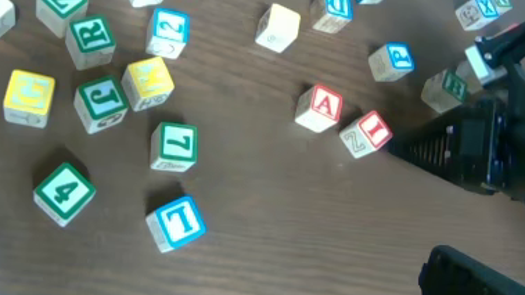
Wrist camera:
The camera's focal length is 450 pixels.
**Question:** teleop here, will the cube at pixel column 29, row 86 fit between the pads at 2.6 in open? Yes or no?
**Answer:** yes

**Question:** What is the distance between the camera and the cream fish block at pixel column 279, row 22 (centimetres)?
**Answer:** 42 cm

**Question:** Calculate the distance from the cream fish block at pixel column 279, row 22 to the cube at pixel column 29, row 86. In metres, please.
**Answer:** 0.23 m

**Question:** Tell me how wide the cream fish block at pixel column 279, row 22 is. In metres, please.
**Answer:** 0.04 m

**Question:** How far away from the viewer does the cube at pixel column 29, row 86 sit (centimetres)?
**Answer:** 32 cm

